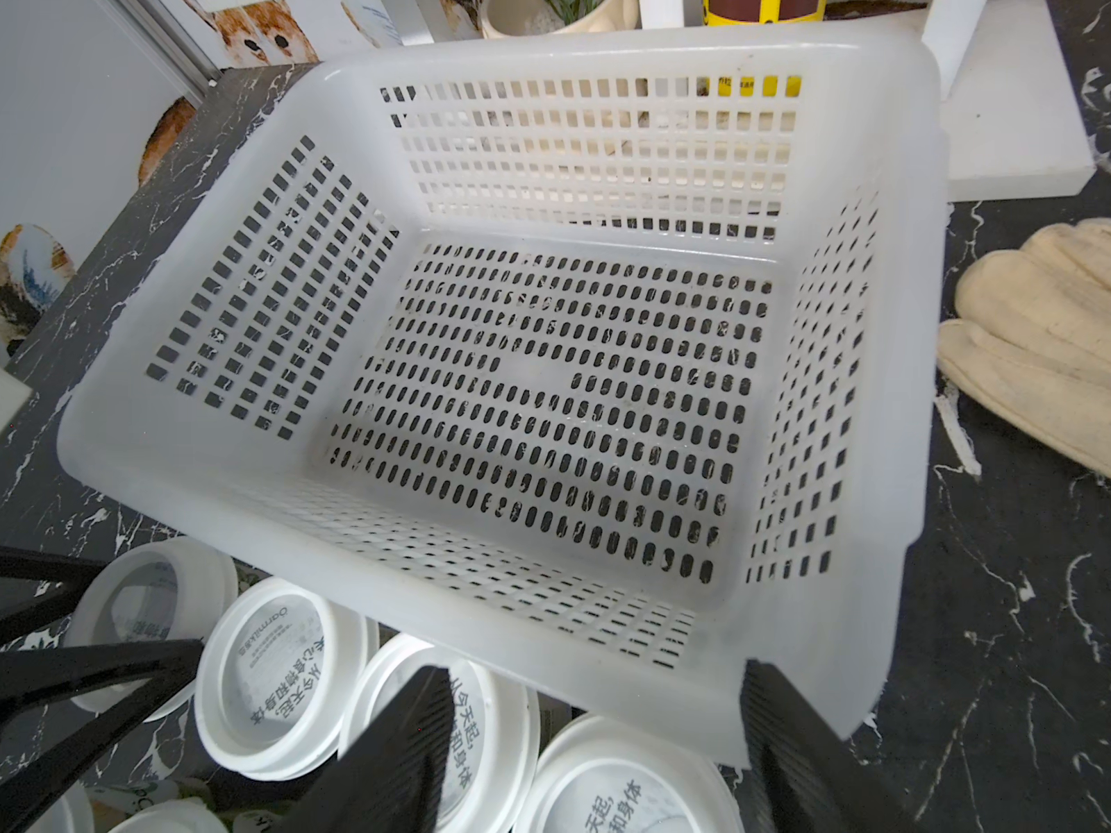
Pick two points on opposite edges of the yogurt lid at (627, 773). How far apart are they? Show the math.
Real size ≈ 5.8 cm
Edge pixels: (536, 773), (719, 773)
Size in pixels = 719 - 536 = 183 px
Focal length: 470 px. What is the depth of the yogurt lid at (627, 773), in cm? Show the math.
Distance from the camera = focal length * real size / size in pixels = 470 * 5.8 / 183 = 14.9 cm
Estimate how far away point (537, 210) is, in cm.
31.7
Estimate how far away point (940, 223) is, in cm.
15.4
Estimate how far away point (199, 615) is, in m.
0.206
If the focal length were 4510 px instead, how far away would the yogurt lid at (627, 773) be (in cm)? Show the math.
Distance from the camera = focal length * real size / size in pixels = 4510 * 5.8 / 183 = 142.9 cm
